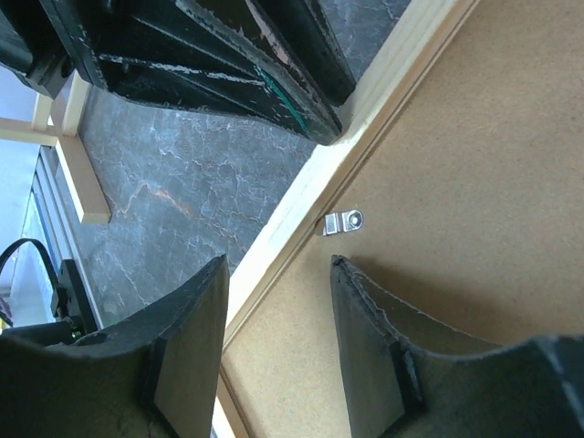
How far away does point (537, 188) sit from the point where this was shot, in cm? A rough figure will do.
11cm.
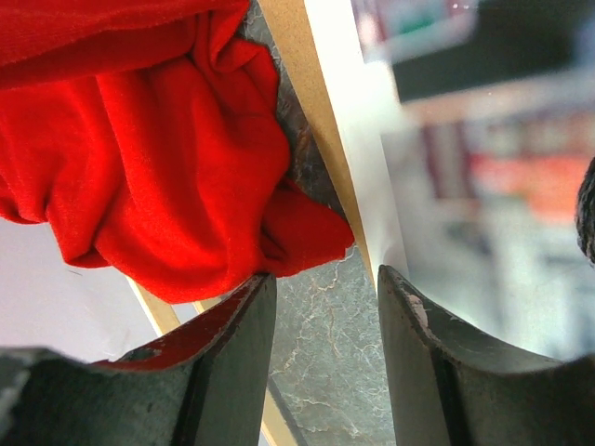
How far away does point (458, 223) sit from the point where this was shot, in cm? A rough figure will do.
12cm.
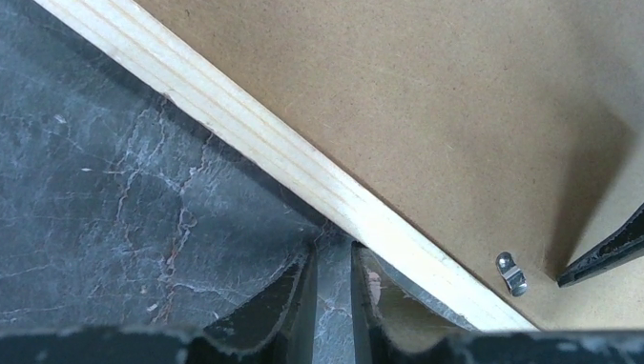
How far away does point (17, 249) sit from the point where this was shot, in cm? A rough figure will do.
13cm.
